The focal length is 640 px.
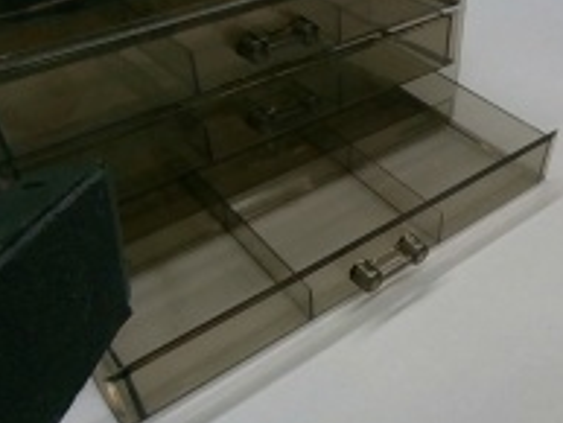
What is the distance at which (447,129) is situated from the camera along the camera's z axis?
1.157ft

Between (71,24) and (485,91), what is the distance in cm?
24.0

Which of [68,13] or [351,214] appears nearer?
[351,214]

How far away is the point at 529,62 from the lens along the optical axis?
418 millimetres

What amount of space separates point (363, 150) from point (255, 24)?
0.107 metres

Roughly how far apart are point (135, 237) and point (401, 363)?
0.443 feet

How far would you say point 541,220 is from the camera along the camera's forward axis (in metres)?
0.292

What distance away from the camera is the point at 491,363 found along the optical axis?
0.233 meters

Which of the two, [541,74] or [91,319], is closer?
[91,319]

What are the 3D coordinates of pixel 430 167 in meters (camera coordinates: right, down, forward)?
(0.079, -0.023, 0.328)

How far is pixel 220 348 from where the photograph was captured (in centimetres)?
23.2

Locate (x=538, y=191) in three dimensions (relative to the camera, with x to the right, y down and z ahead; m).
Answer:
(0.132, -0.011, 0.310)

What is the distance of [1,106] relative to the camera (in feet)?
0.726

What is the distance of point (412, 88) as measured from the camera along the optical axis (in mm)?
336

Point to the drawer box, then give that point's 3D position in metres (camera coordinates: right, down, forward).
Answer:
(199,53), at (-0.030, -0.061, 0.253)

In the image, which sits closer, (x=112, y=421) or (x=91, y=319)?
(x=91, y=319)

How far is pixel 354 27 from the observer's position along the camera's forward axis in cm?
28.7

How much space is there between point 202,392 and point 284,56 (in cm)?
14.0
